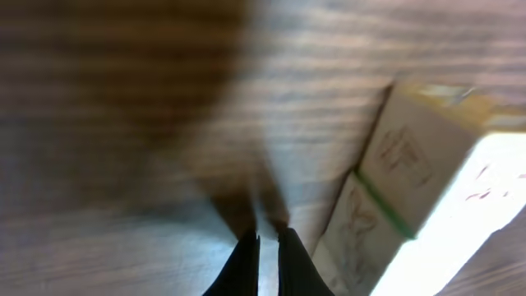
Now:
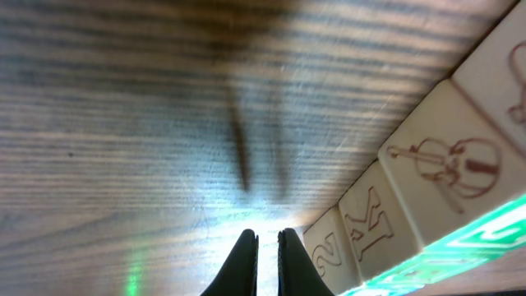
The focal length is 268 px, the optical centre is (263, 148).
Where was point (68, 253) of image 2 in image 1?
out of view
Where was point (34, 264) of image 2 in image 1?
out of view
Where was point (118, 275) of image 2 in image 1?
out of view
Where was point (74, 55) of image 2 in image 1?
[104, 276]
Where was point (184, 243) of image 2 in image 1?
out of view
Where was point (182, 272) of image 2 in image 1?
out of view
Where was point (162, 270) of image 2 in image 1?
out of view
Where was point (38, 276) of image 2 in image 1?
out of view
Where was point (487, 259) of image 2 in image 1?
out of view
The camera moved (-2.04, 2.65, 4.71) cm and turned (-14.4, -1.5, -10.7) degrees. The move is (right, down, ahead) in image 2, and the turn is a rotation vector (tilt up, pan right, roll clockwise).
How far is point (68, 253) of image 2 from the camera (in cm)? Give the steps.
In image 1: out of view, so can't triangulate
Depth by eye ≈ 11.8 cm
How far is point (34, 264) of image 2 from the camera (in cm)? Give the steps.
In image 1: out of view, so can't triangulate
Depth by eye ≈ 12.3 cm
